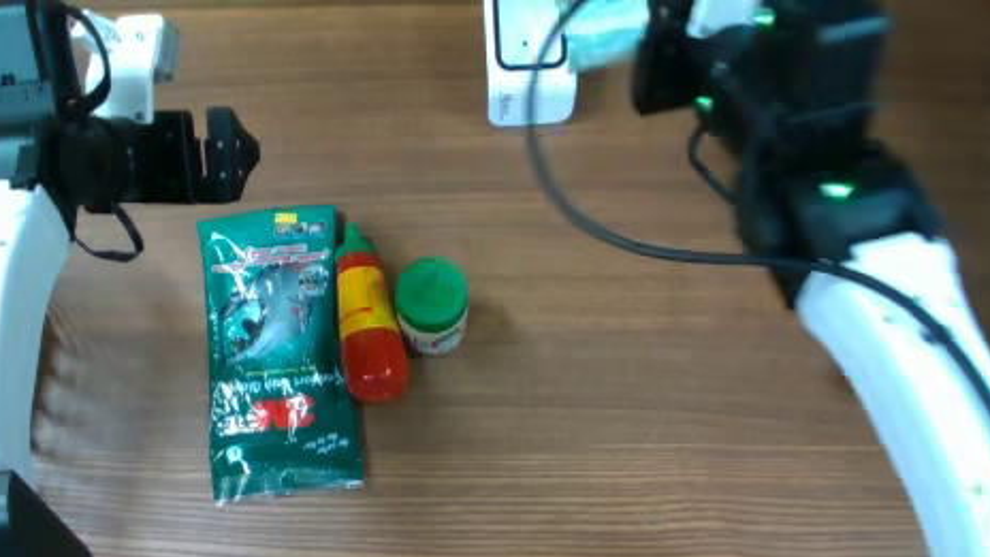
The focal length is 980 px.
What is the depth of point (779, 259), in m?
0.516
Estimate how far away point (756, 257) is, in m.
0.528
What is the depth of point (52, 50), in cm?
60.2
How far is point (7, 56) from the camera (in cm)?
58.1
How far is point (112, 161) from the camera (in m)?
0.650
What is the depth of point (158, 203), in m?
0.713
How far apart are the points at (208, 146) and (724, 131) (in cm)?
36.2
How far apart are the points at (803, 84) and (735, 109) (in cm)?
7.0
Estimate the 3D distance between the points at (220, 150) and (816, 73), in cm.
41.0
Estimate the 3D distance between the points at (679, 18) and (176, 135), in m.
0.351
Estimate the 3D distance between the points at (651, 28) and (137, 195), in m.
0.370
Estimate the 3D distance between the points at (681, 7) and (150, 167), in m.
0.373
